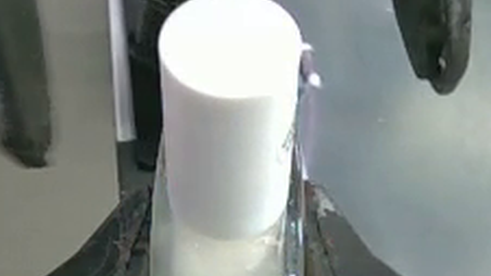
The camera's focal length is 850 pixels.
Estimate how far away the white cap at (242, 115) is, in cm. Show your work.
Actual size ≈ 1.5 cm
Endpoints: (164, 115), (294, 115)
Apparent size = 294 - 164 = 130 px
Depth = focal length × actual size / apparent size = 850 × 1.5 / 130 = 9.8 cm
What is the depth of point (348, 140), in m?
0.615
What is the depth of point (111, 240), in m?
0.118
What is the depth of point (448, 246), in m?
0.580
